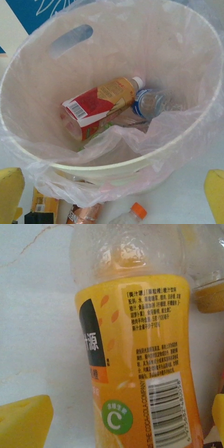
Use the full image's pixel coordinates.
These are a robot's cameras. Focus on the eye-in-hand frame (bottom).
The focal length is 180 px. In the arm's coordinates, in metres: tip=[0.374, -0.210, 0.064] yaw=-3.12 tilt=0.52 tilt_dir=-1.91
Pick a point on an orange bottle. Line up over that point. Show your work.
Orange bottle: pixel (138, 364)
Going straight down, the gripper lands at: (132, 404)
Offset right in the image ≈ -0.001 m
Offset up in the image ≈ 0.022 m
Image right, in the arm's axes = (cos(yaw), sin(yaw)) = (cos(-3.12), sin(-3.12)) = (-1.000, -0.022)
Image up, in the arm's axes = (-sin(yaw), cos(yaw)) = (0.022, -1.000)
Move = offset right × image right + offset up × image up = -0.001 × (-1.000, -0.022) + 0.022 × (0.022, -1.000) = (0.001, -0.022) m
New position = tip + move = (0.374, -0.210) + (0.001, -0.022) = (0.375, -0.232) m
Length of the move = √(0.001² + (-0.022)²) = 0.022 m
Lined up before moving (within 0.02 m)? 0.022 ≥ 0.02, so no
